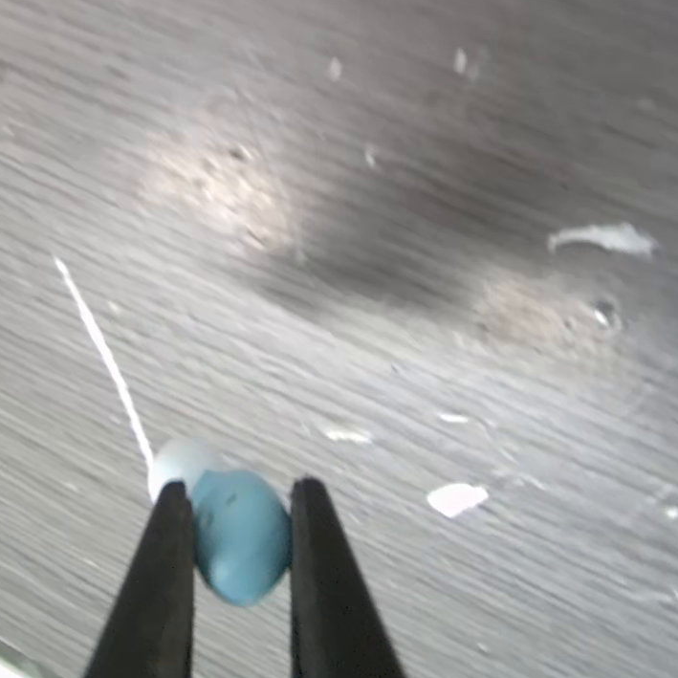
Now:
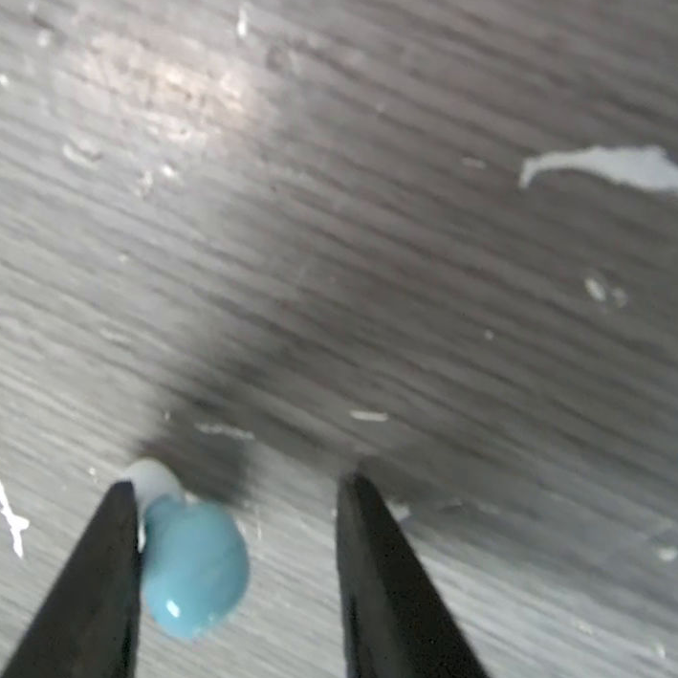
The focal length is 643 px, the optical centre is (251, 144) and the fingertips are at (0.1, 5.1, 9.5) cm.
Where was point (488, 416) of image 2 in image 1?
[535, 411]
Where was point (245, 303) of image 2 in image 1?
[364, 337]
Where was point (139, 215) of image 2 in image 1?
[293, 279]
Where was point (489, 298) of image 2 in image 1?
[535, 329]
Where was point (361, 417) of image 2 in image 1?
[451, 420]
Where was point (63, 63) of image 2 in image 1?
[249, 180]
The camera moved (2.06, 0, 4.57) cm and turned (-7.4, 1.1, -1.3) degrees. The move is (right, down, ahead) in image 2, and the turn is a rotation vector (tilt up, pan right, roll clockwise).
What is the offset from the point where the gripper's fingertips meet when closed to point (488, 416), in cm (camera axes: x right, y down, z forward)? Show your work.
In image 1: (535, 411)
Lens distortion: small
Without the rotation = (535, 411) rotated by (7.4, -1.1, 1.3) degrees = (504, 322)
Shift in y = 322 - 416 = -94 px
Pixels from centre = 322 - 144 = 178 px
Depth = (focal length · move down - pixels from centre · move ahead) / shift = (643 · 0 - 178 · 4.57) / (-94) = (0 - 813.46) / (-94) = -813.46 / (-94) = 8.7 cm
Right of the camera ≈ 3.2 cm
Down from the camera ≈ 3.4 cm
From the fingertips = (right, down, depth) - fingertips = (3.2, 3.4, 8.7) - (0.1, 5.1, 9.5) = (3.1, -1.7, -0.8) cm
Between the fingers? no
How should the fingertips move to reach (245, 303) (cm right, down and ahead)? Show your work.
In image 1: (364, 337)
Lens distortion: small
Without the rotation = (364, 337) rotated by (7.4, -1.1, 1.3) degrees = (345, 251)
Shift in x = 345 - 245 = 100 px
Pixels from centre = 345 - 251 = 94 px
Depth = (focal length · move right - pixels from centre · move ahead) / shift = (643 · 2.06 - 94 · 4.57) / 100 = (1324.58 - 429.58) / 100 = 895 / 100 = 8.9 cm
Right of the camera = (x - centre x) · depth / focal length = (245 - 251) · 8.9 / 643 = -0.1 cm
Down from the camera = (y - centre y) · depth / focal length = (303 - 144) · 8.9 / 643 = 2.2 cm
From the fingertips = (right, down, depth) - fingertips = (-0.1, 2.2, 8.9) - (0.1, 5.1, 9.5) = (-0.2, -2.9, -0.6) cm
Between the fingers? no
